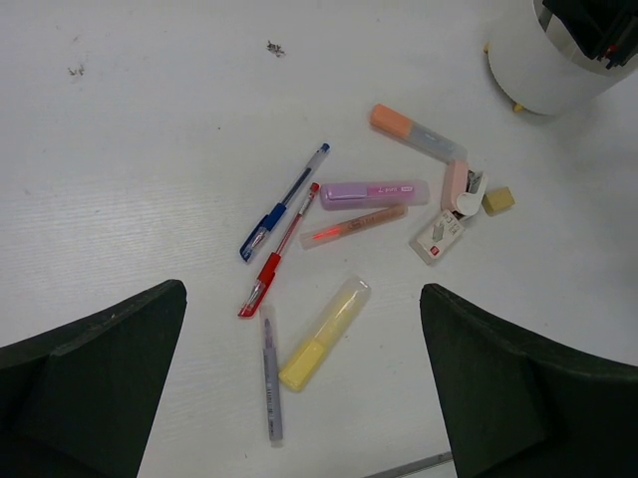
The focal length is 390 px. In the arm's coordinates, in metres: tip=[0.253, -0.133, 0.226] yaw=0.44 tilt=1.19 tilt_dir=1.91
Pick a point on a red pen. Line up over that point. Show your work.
Red pen: at (278, 251)
Spot straight below the gripper: (250, 330)
Offset right in the picture ≈ 0.022 m
Offset up in the picture ≈ 0.073 m
Picture right, in the arm's axes = (cos(yaw), sin(yaw)) = (cos(0.44), sin(0.44)) = (0.905, 0.426)
Picture up, in the arm's axes = (-sin(yaw), cos(yaw)) = (-0.426, 0.905)
Move = offset right × picture right + offset up × picture up = 0.022 × (0.905, 0.426) + 0.073 × (-0.426, 0.905) = (-0.011, 0.075) m
Goal = tip + move = (0.253, -0.133) + (-0.011, 0.075) = (0.242, -0.058) m
Distance to move = √((-0.011)² + 0.075²) = 0.076 m
Lined up before moving (within 0.02 m)? 0.076 ≥ 0.02, so no
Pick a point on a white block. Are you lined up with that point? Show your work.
White block: at (437, 235)
Spot straight below the gripper: (250, 330)
Offset right in the picture ≈ 0.181 m
Offset up in the picture ≈ 0.097 m
Picture right, in the arm's axes = (cos(yaw), sin(yaw)) = (cos(0.44), sin(0.44)) = (0.905, 0.426)
Picture up, in the arm's axes = (-sin(yaw), cos(yaw)) = (-0.426, 0.905)
Move = offset right × picture right + offset up × picture up = 0.181 × (0.905, 0.426) + 0.097 × (-0.426, 0.905) = (0.122, 0.165) m
Goal = tip + move = (0.253, -0.133) + (0.122, 0.165) = (0.375, 0.032) m
Distance to move = √(0.122² + 0.165²) = 0.205 m
Lined up (within 0.02 m)? 0.205 ≥ 0.02, so no
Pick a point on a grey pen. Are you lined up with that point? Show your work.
Grey pen: at (271, 371)
Spot straight below the gripper: (250, 330)
Offset right in the picture ≈ 0.020 m
Offset up in the picture ≈ -0.036 m
Picture right, in the arm's axes = (cos(yaw), sin(yaw)) = (cos(0.44), sin(0.44)) = (0.905, 0.426)
Picture up, in the arm's axes = (-sin(yaw), cos(yaw)) = (-0.426, 0.905)
Move = offset right × picture right + offset up × picture up = 0.020 × (0.905, 0.426) + (-0.036) × (-0.426, 0.905) = (0.033, -0.024) m
Goal = tip + move = (0.253, -0.133) + (0.033, -0.024) = (0.286, -0.157) m
Distance to move = √(0.033² + (-0.024)²) = 0.041 m
Lined up (within 0.02 m)? 0.041 ≥ 0.02, so no
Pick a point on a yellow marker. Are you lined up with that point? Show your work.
Yellow marker: at (326, 333)
Spot straight below the gripper: (250, 330)
Offset right in the picture ≈ 0.067 m
Offset up in the picture ≈ -0.002 m
Picture right, in the arm's axes = (cos(yaw), sin(yaw)) = (cos(0.44), sin(0.44)) = (0.905, 0.426)
Picture up, in the arm's axes = (-sin(yaw), cos(yaw)) = (-0.426, 0.905)
Move = offset right × picture right + offset up × picture up = 0.067 × (0.905, 0.426) + (-0.002) × (-0.426, 0.905) = (0.061, 0.027) m
Goal = tip + move = (0.253, -0.133) + (0.061, 0.027) = (0.314, -0.106) m
Distance to move = √(0.061² + 0.027²) = 0.067 m
Lined up (within 0.02 m)? 0.067 ≥ 0.02, so no
